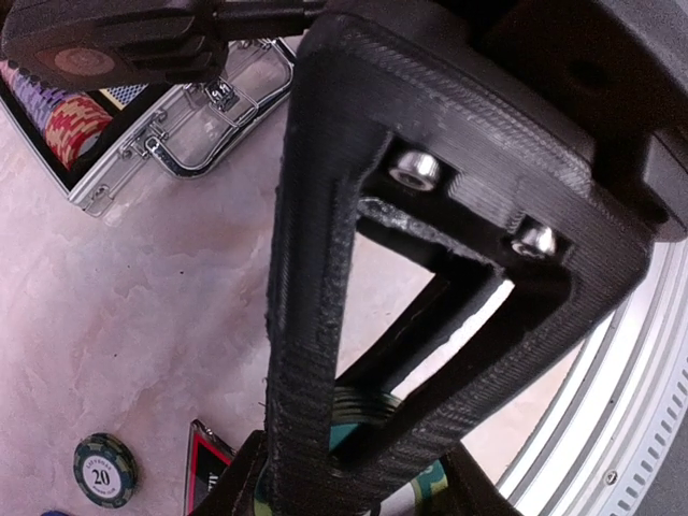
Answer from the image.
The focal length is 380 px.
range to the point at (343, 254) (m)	0.048
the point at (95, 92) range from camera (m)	0.187
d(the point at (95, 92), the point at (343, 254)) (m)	0.233
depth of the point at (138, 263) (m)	0.192
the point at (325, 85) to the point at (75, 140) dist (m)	0.187
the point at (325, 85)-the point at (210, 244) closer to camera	point at (325, 85)
